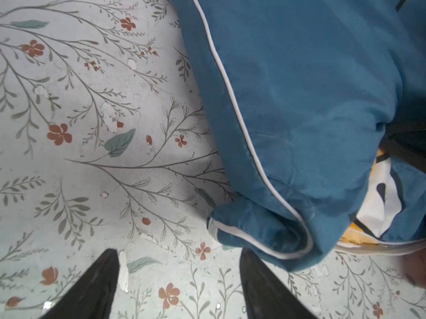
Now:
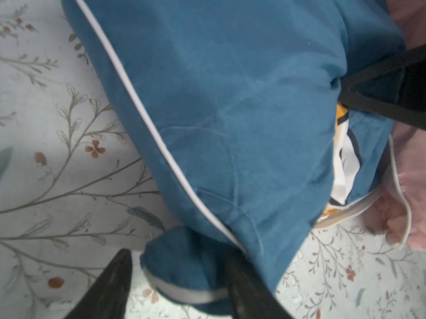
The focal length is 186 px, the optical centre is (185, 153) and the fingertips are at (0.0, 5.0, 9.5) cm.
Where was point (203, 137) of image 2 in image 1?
[278, 143]
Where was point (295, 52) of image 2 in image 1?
[350, 98]
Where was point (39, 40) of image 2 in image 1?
[158, 62]
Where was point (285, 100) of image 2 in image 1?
[336, 131]
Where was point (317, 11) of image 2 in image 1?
[375, 70]
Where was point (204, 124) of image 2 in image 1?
[280, 136]
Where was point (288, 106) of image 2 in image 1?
[338, 135]
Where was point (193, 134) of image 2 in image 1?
[271, 141]
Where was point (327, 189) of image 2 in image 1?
[360, 199]
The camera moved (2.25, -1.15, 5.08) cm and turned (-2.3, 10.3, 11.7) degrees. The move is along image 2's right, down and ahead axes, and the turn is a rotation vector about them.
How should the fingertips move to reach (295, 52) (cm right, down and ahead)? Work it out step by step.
Same point in image 1: (350, 98)
Lens distortion: small
With the camera's turn undone = (350, 98) rotated by (2.3, -10.3, -11.7) degrees = (287, 71)
Disparity in y = 71 - 52 = 19 px
Pixels from centre = 71 - 153 = -82 px
Depth = (focal length × move down - pixels from centre × move ahead) / disparity = (186 × (-1.15) - (-82) × 5.08) / 19 = (-213.9 - (-416.56)) / 19 = 202.66 / 19 = 10.7 cm
Right of the camera ≈ 6.3 cm
Down from the camera ≈ -5.5 cm
Offset = (right, down, depth) - fingertips = (6.3, -5.5, 10.7) - (0.0, 5.0, 9.5) = (6.3, -10.5, 1.2) cm
Would closing now pinch that exact spot? no
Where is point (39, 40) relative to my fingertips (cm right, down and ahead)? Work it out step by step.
Same point in image 1: (158, 62)
Lens distortion: small
With the camera's turn undone = (158, 62) rotated by (2.3, -10.3, -11.7) degrees = (101, 59)
Disparity in x = 101 - 39 = 62 px
Pixels from centre = 101 - 185 = -84 px
Depth = (focal length × move right - pixels from centre × move ahead) / disparity = (186 × 2.25 - (-84) × 5.08) / 62 = (418.5 - (-426.72)) / 62 = 845.22 / 62 = 13.6 cm
Right of the camera ≈ -10.8 cm
Down from the camera ≈ -7.8 cm
Offset = (right, down, depth) - fingertips = (-10.8, -7.8, 13.6) - (0.0, 5.0, 9.5) = (-10.8, -12.8, 4.1) cm
Would closing now pinch that exact spot? no
